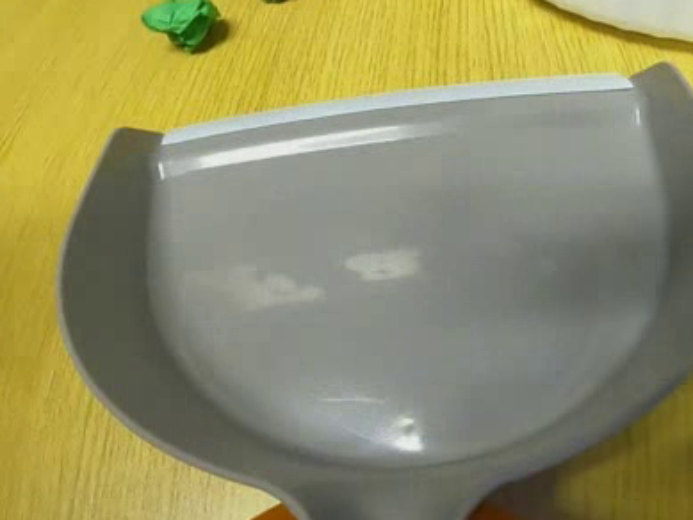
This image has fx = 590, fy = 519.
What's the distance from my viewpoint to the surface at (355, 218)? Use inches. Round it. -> Approximately 7 inches.
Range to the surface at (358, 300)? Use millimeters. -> It's roughly 171 millimeters from the lens.
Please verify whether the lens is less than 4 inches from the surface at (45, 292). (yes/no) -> No.
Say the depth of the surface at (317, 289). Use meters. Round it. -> Roughly 0.18 meters.
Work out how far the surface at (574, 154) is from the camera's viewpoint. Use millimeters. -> Depth: 175 millimeters.
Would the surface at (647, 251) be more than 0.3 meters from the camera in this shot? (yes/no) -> No.
